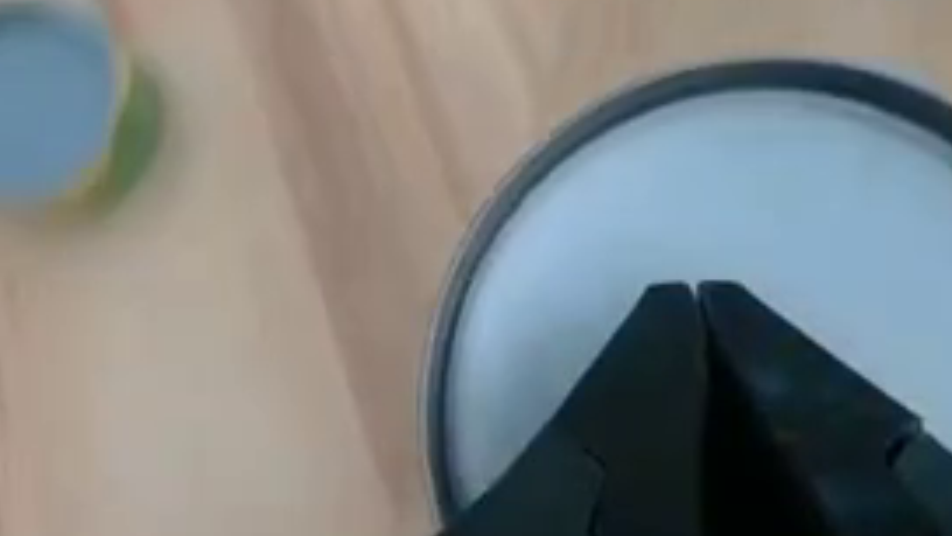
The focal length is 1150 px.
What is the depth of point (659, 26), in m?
0.221
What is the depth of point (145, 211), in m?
0.362
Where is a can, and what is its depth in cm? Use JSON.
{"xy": [40, 96], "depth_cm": 34.3}
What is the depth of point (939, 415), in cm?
11.5
